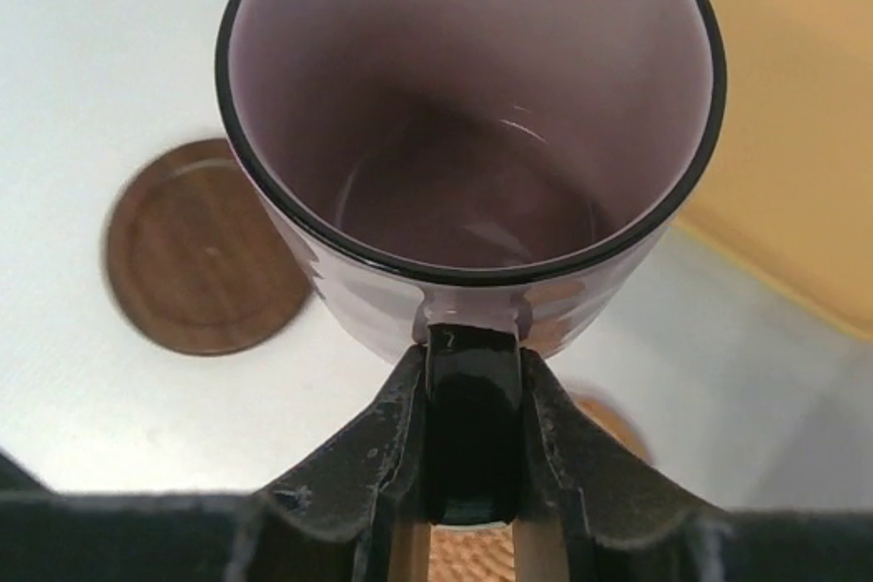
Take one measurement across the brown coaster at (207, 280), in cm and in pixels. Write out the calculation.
True size ≈ 8.7 cm
Opposite edges: (141, 170), (245, 348)
Size in the image = √((245 - 141)² + (348 - 170)²) = 206 px
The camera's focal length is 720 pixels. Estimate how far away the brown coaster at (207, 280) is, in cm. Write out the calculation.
Depth = focal length · true size / size in the image = 720 · 8.7 / 206 = 30.4 cm
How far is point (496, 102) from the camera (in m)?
0.18
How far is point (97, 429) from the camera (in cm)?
28.0
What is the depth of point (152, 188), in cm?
29.1
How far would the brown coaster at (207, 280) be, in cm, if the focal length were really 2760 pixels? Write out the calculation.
Depth = focal length · true size / size in the image = 2760 · 8.7 / 206 = 116.6 cm
